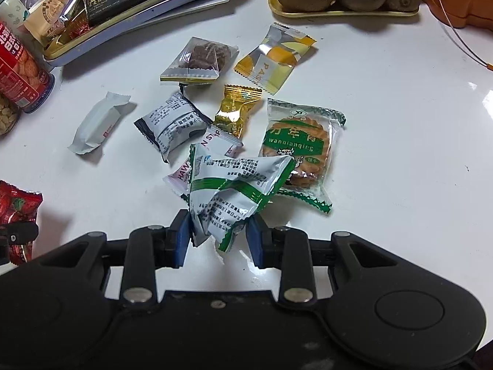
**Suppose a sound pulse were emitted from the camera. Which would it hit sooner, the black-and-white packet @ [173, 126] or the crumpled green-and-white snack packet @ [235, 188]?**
the crumpled green-and-white snack packet

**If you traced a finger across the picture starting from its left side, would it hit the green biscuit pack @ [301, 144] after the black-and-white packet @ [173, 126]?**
yes

